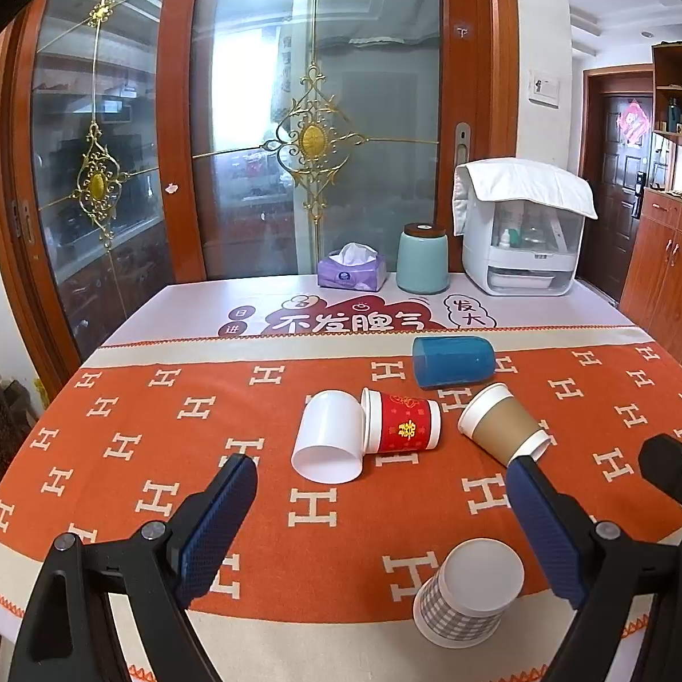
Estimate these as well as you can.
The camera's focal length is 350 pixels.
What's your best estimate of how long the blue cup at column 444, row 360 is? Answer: 0.111m
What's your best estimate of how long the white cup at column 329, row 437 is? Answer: 0.098m
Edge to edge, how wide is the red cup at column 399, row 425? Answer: 0.077m
